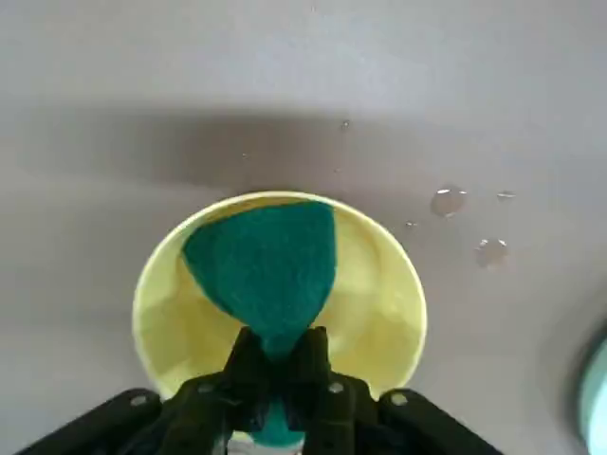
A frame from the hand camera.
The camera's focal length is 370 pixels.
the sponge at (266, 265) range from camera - 13.1cm
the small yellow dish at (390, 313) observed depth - 17.5cm
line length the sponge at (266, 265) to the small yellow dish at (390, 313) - 7.5cm
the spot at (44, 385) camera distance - 21.0cm
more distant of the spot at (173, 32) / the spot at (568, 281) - the spot at (568, 281)
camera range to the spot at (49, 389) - 21.1cm
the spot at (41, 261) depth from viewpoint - 18.6cm
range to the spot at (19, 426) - 21.9cm
